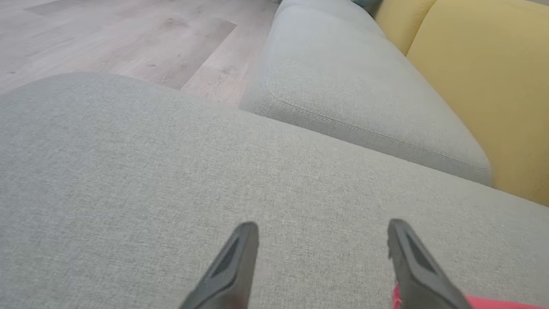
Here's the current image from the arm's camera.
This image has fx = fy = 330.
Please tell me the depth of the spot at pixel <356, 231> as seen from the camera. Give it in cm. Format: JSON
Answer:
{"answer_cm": 28.4}
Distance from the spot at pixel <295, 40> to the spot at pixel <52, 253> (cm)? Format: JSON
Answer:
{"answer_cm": 85.5}
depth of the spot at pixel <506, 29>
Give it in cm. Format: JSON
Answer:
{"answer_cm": 87.9}
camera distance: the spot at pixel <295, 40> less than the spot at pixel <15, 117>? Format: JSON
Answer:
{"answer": false}
